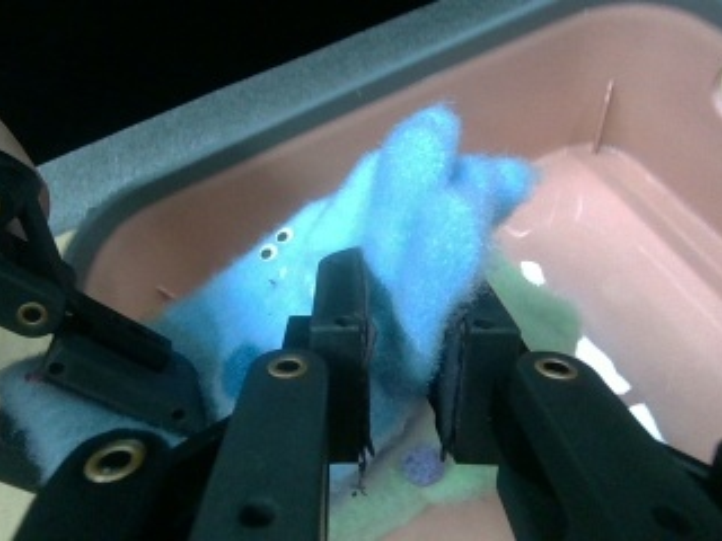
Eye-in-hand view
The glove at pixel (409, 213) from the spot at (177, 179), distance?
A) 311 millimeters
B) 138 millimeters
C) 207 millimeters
B
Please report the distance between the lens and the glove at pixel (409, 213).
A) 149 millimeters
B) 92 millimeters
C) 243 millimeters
B
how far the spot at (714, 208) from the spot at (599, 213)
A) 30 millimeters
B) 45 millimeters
B
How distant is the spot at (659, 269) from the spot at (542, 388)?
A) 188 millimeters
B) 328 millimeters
A
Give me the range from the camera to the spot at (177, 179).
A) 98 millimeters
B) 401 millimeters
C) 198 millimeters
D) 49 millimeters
C
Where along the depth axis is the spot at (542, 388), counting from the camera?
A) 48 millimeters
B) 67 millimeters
B
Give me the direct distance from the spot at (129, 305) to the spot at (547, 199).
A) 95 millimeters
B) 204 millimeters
B
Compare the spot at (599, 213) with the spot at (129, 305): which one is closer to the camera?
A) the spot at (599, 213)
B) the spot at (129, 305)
B
